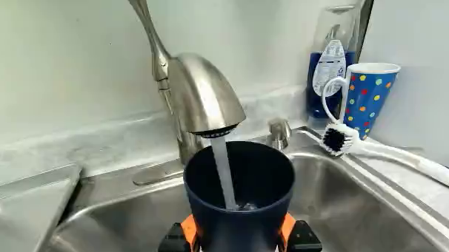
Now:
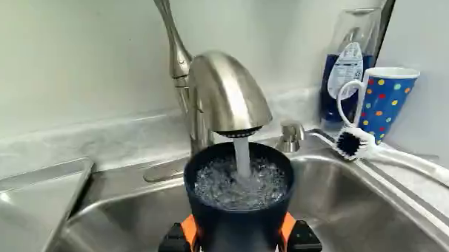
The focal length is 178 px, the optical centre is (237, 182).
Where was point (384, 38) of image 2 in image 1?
[366, 34]
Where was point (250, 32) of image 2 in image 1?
[233, 33]
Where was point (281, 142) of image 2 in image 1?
[269, 141]
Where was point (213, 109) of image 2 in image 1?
[187, 110]
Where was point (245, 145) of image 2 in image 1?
[221, 144]
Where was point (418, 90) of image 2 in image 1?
[400, 85]
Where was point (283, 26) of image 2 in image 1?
[266, 26]
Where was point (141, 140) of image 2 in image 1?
[130, 144]
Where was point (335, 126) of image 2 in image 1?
[322, 123]
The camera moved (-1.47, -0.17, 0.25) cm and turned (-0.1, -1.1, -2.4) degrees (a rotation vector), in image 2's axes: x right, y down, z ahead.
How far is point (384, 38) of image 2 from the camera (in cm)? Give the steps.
In image 1: (366, 34)
Lens distortion: too large to triangulate
Depth ~ 36.0 cm
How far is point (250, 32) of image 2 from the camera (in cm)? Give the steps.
In image 1: (233, 33)
Lens distortion: small
Corrected for the turn = (233, 33) rotated by (0.1, 1.1, 2.4) degrees = (243, 32)
Parallax in x = 243 - 250 = -7 px, too small to triangulate
Depth ~ 35.2 cm
